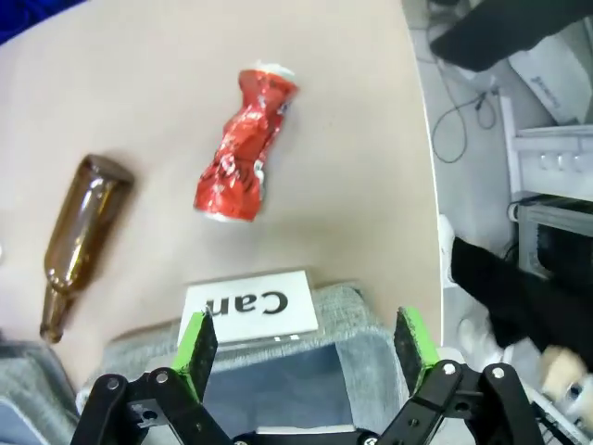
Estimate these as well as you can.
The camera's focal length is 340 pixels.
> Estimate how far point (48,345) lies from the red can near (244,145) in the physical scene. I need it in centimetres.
about 32.3 cm
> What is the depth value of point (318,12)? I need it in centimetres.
about 26.9 cm
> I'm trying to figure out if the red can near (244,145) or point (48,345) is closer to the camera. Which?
the red can near (244,145)
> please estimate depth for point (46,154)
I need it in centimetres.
about 26.1 cm
